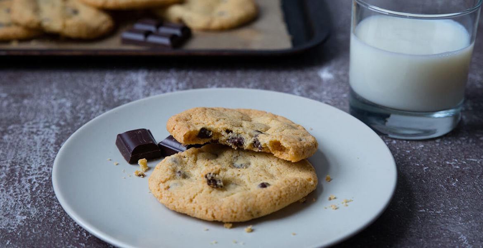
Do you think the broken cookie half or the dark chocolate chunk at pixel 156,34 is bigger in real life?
The broken cookie half

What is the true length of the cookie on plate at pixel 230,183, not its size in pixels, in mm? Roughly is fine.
83 mm

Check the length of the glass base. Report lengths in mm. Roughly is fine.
63 mm

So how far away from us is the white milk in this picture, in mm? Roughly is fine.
410 mm

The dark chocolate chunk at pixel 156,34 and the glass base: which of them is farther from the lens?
The dark chocolate chunk

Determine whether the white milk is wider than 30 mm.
Yes

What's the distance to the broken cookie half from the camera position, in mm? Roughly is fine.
378 mm

